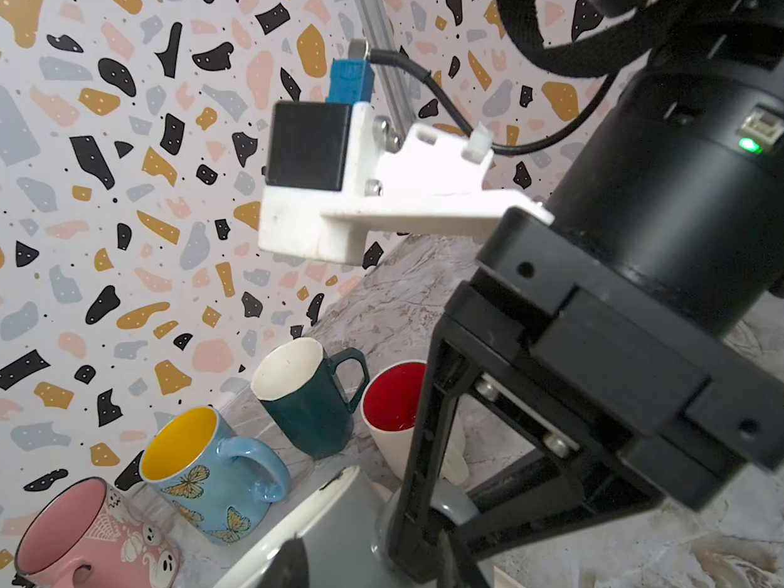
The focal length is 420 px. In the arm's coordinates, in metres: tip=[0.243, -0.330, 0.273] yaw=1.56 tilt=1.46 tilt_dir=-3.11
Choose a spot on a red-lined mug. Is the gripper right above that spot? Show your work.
Red-lined mug: at (391, 393)
Where the gripper would land: below the picture
Offset right in the picture ≈ -0.048 m
Offset up in the picture ≈ 0.269 m
Picture right, in the arm's axes = (cos(yaw), sin(yaw)) = (cos(1.56), sin(1.56)) = (0.011, 1.000)
Picture up, in the arm's axes = (-sin(yaw), cos(yaw)) = (-1.000, 0.011)
Move = offset right × picture right + offset up × picture up = -0.048 × (0.011, 1.000) + 0.269 × (-1.000, 0.011) = (-0.270, -0.045) m
Target = tip + move = (0.243, -0.330) + (-0.270, -0.045) = (-0.027, -0.375) m
Distance to move = √((-0.270)² + (-0.045)²) = 0.274 m
Lined up (within 0.02 m)? 0.274 ≥ 0.02, so no
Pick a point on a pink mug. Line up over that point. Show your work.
Pink mug: at (95, 553)
Where the gripper would land: below the picture
Offset right in the picture ≈ -0.316 m
Offset up in the picture ≈ 0.156 m
Picture right, in the arm's axes = (cos(yaw), sin(yaw)) = (cos(1.56), sin(1.56)) = (0.011, 1.000)
Picture up, in the arm's axes = (-sin(yaw), cos(yaw)) = (-1.000, 0.011)
Move = offset right × picture right + offset up × picture up = -0.316 × (0.011, 1.000) + 0.156 × (-1.000, 0.011) = (-0.159, -0.314) m
Target = tip + move = (0.243, -0.330) + (-0.159, -0.314) = (0.084, -0.644) m
Distance to move = √((-0.159)² + (-0.314)²) = 0.352 m
Lined up already (within 0.02 m)? 0.352 ≥ 0.02, so no
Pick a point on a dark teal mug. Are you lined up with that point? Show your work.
Dark teal mug: at (320, 411)
Where the gripper would land: below the picture
Offset right in the picture ≈ -0.122 m
Offset up in the picture ≈ 0.265 m
Picture right, in the arm's axes = (cos(yaw), sin(yaw)) = (cos(1.56), sin(1.56)) = (0.011, 1.000)
Picture up, in the arm's axes = (-sin(yaw), cos(yaw)) = (-1.000, 0.011)
Move = offset right × picture right + offset up × picture up = -0.122 × (0.011, 1.000) + 0.265 × (-1.000, 0.011) = (-0.266, -0.119) m
Target = tip + move = (0.243, -0.330) + (-0.266, -0.119) = (-0.023, -0.449) m
Distance to move = √((-0.266)² + (-0.119)²) = 0.291 m
Lined up (within 0.02 m)? 0.291 ≥ 0.02, so no
